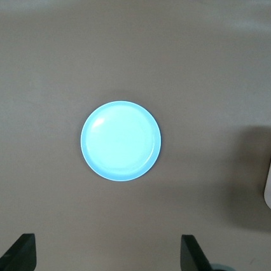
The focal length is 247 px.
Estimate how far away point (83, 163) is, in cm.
59.5
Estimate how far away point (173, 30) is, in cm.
56.5
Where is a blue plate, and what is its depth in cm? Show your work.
Position in the image: (121, 140)
Edges: (80, 141), (161, 141)
Size in pixels = 161 − 80 = 81 px
Real size ≈ 18.7 cm
Distance from the camera = focal length × real size ÷ size in pixels = 247 × 18.7 ÷ 81 = 57.0 cm
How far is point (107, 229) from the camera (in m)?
0.611
